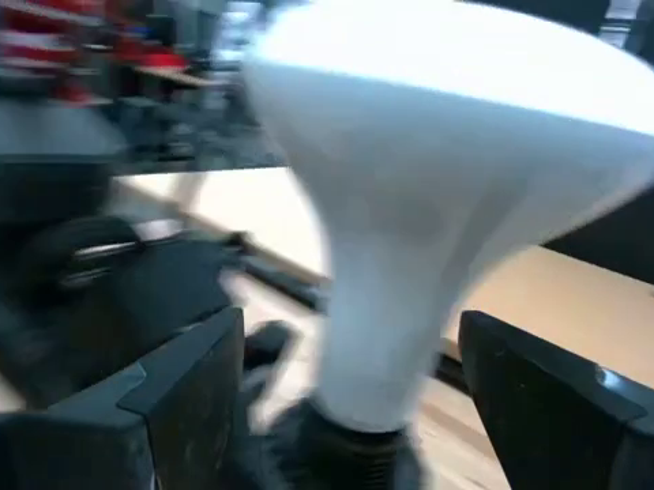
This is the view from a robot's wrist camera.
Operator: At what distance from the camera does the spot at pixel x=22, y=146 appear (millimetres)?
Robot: 140 mm
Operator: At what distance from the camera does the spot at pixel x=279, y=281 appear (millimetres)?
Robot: 667 mm
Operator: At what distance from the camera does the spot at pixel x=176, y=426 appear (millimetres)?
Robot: 64 mm
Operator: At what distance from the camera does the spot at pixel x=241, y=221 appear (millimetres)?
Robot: 867 mm
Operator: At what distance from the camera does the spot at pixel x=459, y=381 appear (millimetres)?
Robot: 545 mm
